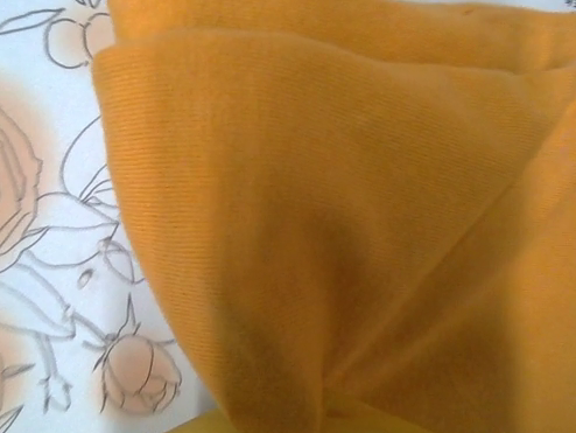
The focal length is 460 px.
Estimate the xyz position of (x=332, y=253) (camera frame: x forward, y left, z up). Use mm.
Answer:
(87, -8, -7)

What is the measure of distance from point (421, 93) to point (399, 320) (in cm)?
5.1

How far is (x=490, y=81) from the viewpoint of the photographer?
0.11m

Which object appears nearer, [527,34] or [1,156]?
[1,156]

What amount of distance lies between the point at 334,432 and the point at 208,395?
4.3 centimetres

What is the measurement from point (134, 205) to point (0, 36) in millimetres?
48

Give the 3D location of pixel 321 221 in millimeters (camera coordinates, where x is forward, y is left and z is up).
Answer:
(84, -6, -1)

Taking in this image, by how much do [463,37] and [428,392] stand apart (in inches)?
3.48

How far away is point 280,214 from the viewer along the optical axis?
0.08m

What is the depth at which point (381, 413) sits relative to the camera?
77 millimetres

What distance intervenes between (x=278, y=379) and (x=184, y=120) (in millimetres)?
44

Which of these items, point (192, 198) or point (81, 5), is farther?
point (81, 5)

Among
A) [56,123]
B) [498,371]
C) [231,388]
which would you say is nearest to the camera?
[231,388]

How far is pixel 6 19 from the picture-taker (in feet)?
0.29

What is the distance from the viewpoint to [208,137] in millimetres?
73

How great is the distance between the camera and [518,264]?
118mm

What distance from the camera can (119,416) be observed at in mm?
98

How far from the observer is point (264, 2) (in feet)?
0.30

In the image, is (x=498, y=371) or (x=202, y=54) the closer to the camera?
(x=202, y=54)

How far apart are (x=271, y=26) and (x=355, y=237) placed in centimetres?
4.6

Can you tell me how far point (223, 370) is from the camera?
0.229 ft

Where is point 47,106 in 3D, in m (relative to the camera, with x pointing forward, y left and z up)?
(0.091, 0.048, 0.022)

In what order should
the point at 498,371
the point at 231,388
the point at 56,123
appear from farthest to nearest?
1. the point at 498,371
2. the point at 56,123
3. the point at 231,388
